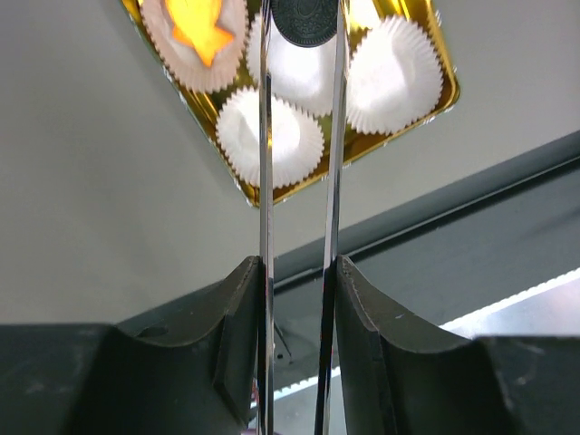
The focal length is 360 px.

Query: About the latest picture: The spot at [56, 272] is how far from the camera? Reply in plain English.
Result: Depth: 317mm.
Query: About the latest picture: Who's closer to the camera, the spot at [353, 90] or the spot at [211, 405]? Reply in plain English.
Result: The spot at [211, 405], it seems.
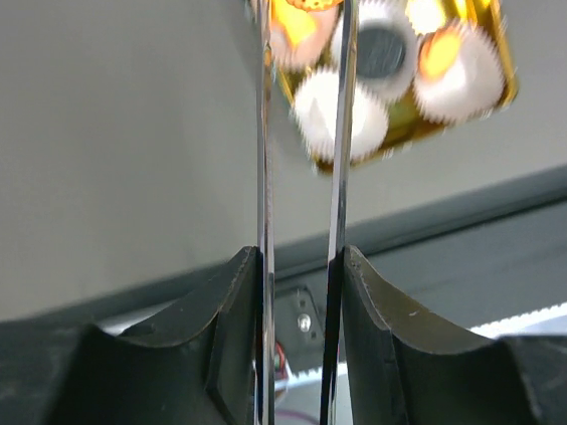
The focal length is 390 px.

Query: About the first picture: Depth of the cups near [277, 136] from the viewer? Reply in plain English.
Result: Roughly 263mm from the viewpoint.
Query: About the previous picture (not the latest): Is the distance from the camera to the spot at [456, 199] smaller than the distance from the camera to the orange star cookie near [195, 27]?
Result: nope
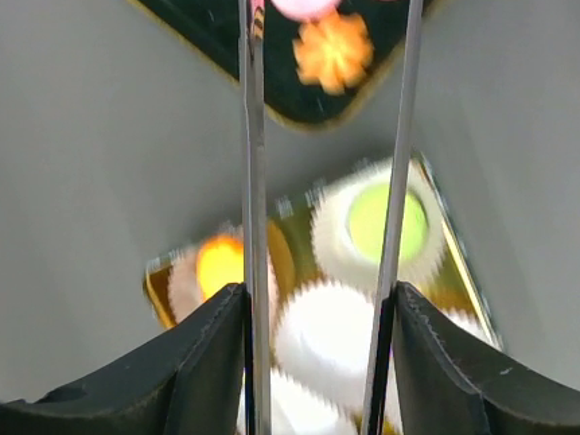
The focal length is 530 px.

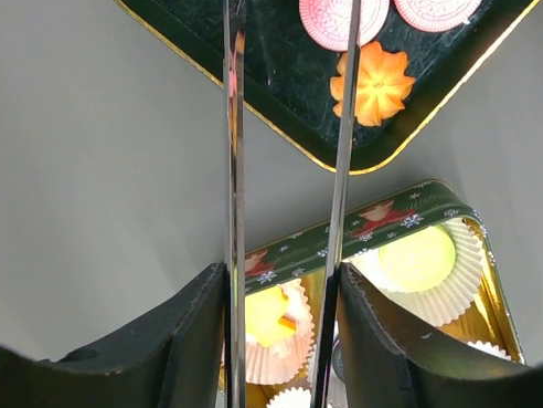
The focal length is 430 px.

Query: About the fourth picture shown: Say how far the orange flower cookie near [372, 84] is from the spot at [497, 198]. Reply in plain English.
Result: I get 105mm.
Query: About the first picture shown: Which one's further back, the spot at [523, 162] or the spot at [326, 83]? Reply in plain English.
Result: The spot at [523, 162] lies farther out.
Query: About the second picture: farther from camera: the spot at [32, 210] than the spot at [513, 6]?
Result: yep
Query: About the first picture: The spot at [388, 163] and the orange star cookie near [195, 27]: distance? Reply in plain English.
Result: It's about 188mm.
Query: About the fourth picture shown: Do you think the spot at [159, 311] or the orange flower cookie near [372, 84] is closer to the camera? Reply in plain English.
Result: The closer one is the spot at [159, 311].
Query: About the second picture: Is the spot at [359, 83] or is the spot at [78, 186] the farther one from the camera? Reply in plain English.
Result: Looks like the spot at [78, 186].
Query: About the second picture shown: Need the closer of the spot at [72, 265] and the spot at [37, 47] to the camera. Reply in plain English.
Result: The spot at [37, 47], it seems.
